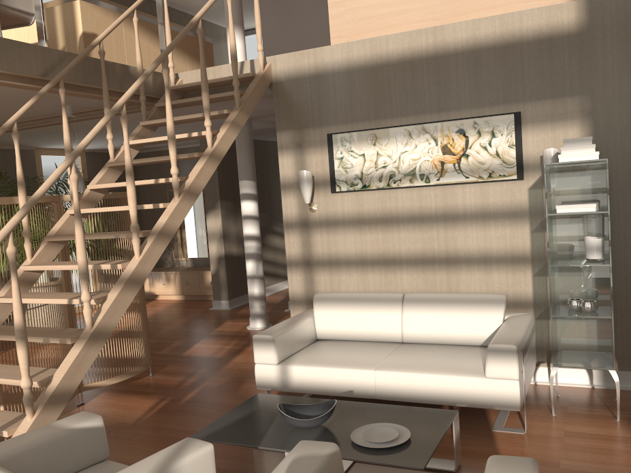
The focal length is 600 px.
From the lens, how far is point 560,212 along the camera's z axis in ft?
12.3

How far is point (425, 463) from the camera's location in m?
2.65

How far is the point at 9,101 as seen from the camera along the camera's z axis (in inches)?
205

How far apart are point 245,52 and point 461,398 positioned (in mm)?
4735

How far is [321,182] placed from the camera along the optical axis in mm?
5053

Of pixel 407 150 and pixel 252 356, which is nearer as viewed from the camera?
pixel 407 150

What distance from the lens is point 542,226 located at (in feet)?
14.2

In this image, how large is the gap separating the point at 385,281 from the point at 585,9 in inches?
95.9

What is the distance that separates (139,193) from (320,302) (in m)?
6.40

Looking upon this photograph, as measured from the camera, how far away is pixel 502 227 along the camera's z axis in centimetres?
445

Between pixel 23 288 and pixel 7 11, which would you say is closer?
pixel 23 288

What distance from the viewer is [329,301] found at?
15.2ft

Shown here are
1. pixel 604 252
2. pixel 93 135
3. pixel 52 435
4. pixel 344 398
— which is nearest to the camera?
pixel 52 435

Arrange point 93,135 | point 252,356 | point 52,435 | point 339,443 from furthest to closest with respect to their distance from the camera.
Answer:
point 252,356 > point 93,135 > point 339,443 > point 52,435

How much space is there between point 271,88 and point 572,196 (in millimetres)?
2598

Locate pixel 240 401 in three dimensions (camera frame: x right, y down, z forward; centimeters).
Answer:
(-56, 124, 454)

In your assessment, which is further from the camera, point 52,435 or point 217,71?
point 217,71

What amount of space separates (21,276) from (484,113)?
340 cm

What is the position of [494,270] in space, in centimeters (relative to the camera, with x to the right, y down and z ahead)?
(135, 26, 451)

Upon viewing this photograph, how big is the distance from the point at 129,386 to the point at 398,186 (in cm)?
281

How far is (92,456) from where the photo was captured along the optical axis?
2.72m

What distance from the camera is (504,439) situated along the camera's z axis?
3.52 m

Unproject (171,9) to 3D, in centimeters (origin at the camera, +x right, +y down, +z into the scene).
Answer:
(-263, -415, 1113)
